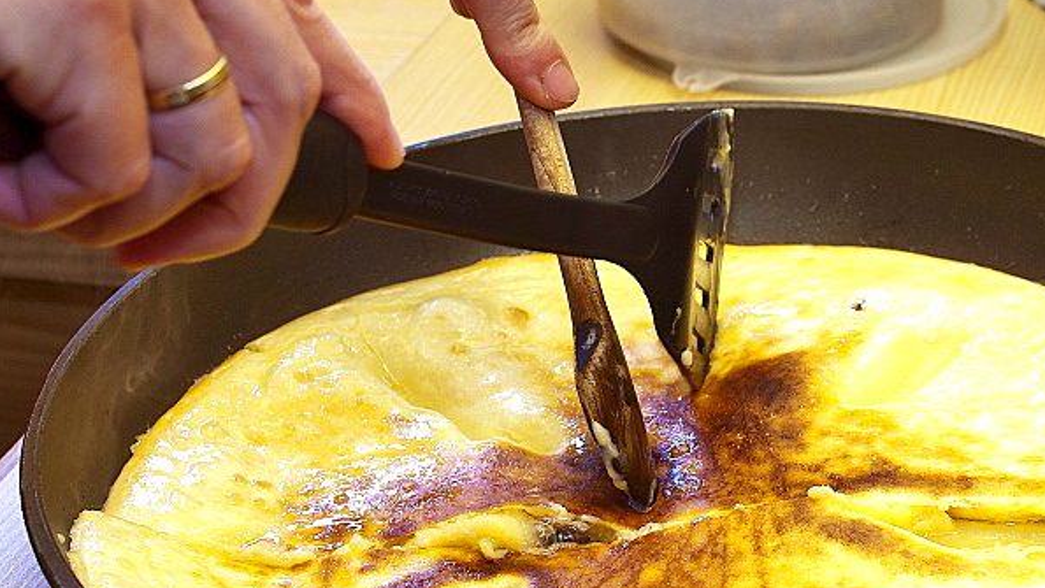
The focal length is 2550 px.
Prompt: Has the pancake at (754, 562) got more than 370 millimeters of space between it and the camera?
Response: Yes

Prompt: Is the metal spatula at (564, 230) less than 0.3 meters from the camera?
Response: No

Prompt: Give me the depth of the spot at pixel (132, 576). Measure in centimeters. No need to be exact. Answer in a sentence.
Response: Seen from the camera, the spot at pixel (132, 576) lies at a depth of 57 centimeters.

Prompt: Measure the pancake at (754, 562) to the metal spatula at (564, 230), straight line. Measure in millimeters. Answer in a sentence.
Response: The distance separating the pancake at (754, 562) and the metal spatula at (564, 230) is roughly 85 millimeters.

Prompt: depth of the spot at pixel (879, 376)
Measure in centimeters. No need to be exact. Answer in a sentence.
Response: Seen from the camera, the spot at pixel (879, 376) lies at a depth of 64 centimeters.

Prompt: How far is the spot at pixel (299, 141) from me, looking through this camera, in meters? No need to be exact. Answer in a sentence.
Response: In this image, the depth of the spot at pixel (299, 141) is roughly 0.49 meters.

